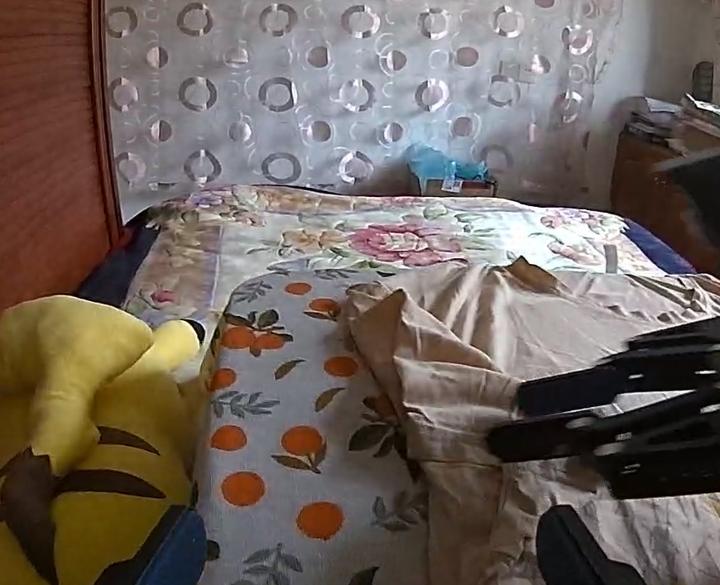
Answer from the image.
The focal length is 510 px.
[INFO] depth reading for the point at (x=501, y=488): 21 cm.
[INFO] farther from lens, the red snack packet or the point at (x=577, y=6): Not in view.
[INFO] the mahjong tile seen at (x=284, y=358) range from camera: Not in the image.
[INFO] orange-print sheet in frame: True.
